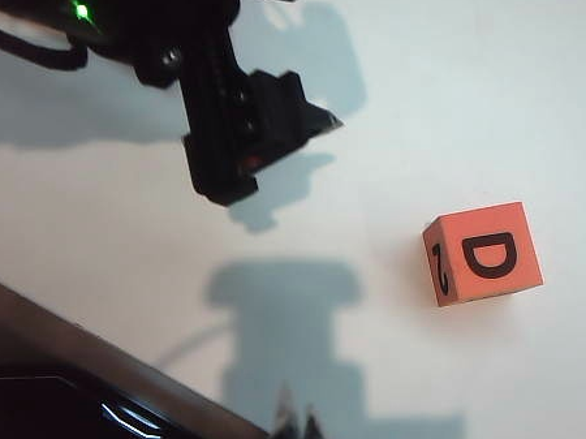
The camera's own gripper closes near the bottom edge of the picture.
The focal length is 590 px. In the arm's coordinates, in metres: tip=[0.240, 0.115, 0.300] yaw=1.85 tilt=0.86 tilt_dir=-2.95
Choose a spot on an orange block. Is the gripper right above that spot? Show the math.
Orange block: pixel (485, 253)
Where the gripper would land: (297, 395)
Gap right in the picture ≈ 0.104 m
Gap up in the picture ≈ 0.081 m
Picture right, in the arm's axes = (cos(yaw), sin(yaw)) = (cos(1.85), sin(1.85)) = (-0.276, 0.961)
Picture up, in the arm's axes = (-sin(yaw), cos(yaw)) = (-0.961, -0.276)
Move = gap right × picture right + gap up × picture up = 0.104 × (-0.276, 0.961) + 0.081 × (-0.961, -0.276) = (-0.107, 0.078) m
Goal = tip + move = (0.240, 0.115) + (-0.107, 0.078) = (0.133, 0.193) m
Distance to move = √((-0.107)² + 0.078²) = 0.132 m
Lined up (within 0.02 m)? 0.132 ≥ 0.02, so no
